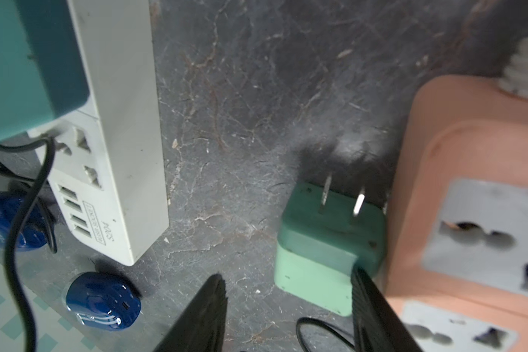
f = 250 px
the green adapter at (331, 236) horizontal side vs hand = Right.
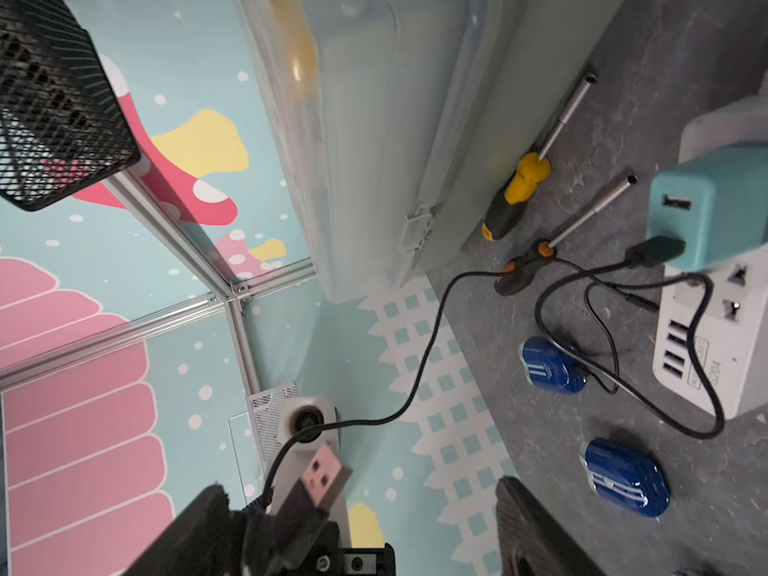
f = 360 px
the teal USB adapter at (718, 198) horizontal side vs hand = Right.
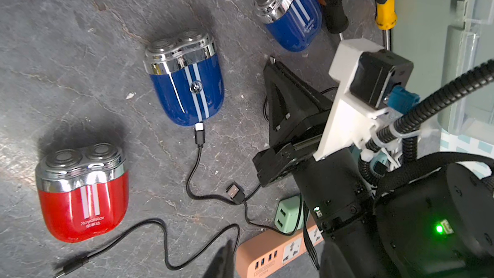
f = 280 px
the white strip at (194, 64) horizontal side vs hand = Left.
